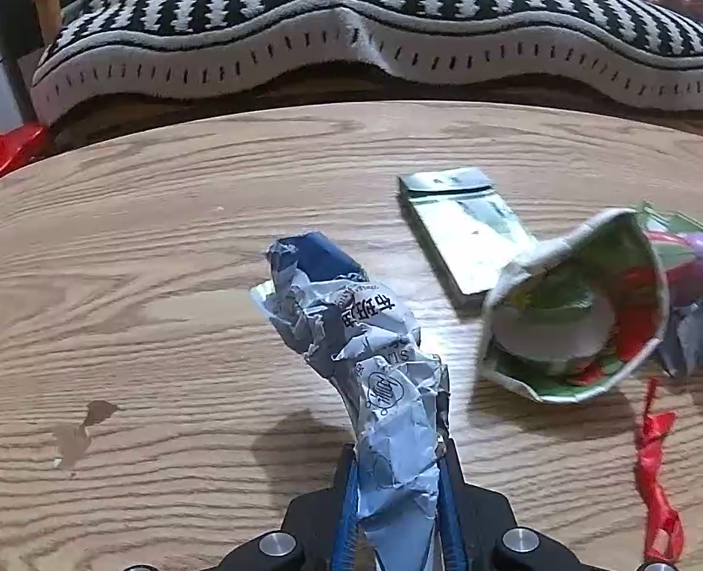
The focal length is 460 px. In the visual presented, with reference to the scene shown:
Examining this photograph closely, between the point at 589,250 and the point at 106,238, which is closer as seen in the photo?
the point at 589,250

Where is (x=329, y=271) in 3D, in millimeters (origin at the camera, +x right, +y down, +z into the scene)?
(-7, -4, 138)

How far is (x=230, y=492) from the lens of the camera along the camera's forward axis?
166mm

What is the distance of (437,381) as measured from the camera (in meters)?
0.118

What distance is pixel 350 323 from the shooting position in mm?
123

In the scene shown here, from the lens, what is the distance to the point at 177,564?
0.477 ft

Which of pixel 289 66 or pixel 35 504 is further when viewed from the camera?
pixel 289 66

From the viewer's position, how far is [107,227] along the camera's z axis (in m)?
0.285

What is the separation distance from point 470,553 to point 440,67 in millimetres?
805

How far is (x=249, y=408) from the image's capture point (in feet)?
0.629

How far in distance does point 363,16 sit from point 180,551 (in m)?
0.772

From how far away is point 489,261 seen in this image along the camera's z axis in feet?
0.747

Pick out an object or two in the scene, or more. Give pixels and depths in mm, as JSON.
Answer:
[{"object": "tabletop", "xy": [92, 415], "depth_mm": 191}, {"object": "red strip", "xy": [651, 464], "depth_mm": 152}, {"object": "crumpled blue-and-white wrapper", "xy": [368, 373], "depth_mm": 116}, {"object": "open green foil bag", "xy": [569, 314], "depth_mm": 171}, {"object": "flat silver pouch", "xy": [457, 225], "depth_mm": 247}, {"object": "round wooden table", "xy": [107, 322], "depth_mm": 229}]

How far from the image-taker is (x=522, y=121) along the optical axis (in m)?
0.360

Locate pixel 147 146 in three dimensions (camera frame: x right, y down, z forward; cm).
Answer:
(-17.6, -12.3, 35.6)

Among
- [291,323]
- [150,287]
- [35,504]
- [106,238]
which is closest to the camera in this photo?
[291,323]

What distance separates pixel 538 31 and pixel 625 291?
2.349 feet

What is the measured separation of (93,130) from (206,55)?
11.28 inches
